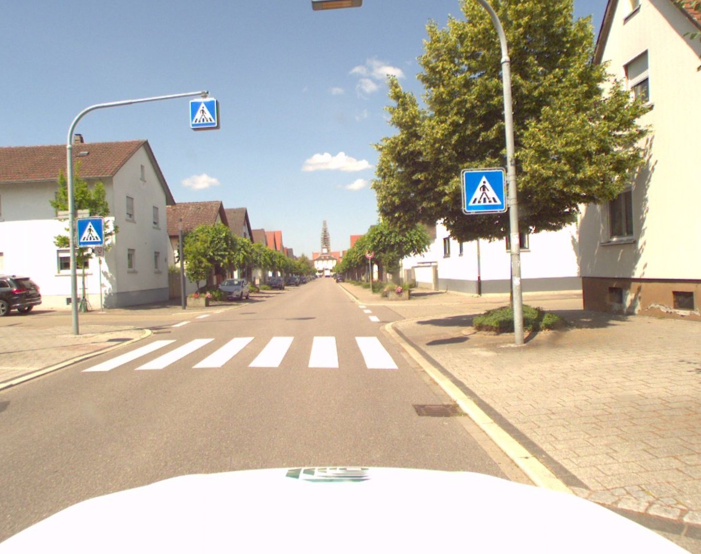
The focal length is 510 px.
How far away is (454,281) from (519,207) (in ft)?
66.8

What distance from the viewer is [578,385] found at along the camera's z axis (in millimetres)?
6614

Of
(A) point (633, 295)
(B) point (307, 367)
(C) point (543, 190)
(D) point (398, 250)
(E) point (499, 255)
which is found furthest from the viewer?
(D) point (398, 250)

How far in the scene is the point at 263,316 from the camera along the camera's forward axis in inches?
766

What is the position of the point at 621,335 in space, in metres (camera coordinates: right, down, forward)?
(4.99, 1.07, 9.83)

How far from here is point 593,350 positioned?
8775 mm

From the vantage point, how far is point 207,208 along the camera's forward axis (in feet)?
158

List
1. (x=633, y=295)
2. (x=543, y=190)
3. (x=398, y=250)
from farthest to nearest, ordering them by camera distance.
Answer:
(x=398, y=250)
(x=633, y=295)
(x=543, y=190)

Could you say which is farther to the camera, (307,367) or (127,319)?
(127,319)

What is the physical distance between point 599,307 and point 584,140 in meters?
5.95

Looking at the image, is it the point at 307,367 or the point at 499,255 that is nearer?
the point at 307,367

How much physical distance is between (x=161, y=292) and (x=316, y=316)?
57.5 feet

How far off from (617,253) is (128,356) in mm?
11972

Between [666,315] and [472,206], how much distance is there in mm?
5536

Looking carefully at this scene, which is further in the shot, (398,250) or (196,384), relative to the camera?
(398,250)

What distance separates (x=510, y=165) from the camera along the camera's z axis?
11.8 m

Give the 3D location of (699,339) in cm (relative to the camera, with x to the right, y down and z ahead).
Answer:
(563, 101, 868)

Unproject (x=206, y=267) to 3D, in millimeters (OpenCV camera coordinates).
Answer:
(-8073, -518, 27745)

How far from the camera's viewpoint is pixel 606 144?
36.6 ft

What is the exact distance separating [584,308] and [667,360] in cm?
806

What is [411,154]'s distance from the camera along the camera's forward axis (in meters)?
11.6

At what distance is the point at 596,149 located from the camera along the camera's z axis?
11.4 m

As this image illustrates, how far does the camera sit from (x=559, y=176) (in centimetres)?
962
